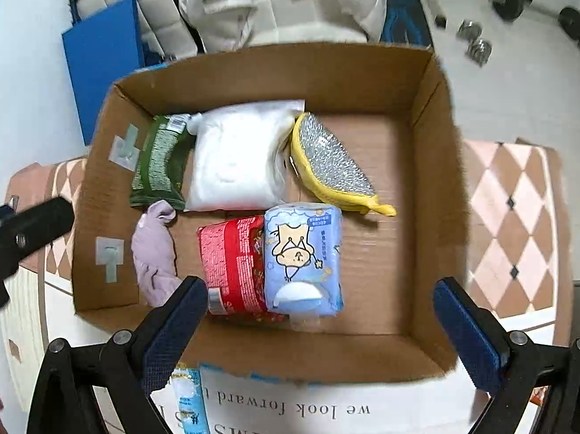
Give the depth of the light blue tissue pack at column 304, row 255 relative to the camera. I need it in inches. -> Maybe 9.1 inches.
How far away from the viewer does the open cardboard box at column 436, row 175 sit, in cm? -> The camera is 21.0 centimeters from the open cardboard box at column 436, row 175.
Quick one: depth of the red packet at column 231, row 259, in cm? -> Roughly 23.9 centimeters.
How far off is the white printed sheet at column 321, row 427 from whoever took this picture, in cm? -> I'd estimate 22.7 centimeters.
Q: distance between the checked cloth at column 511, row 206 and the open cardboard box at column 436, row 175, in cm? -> approx 14.7 centimeters
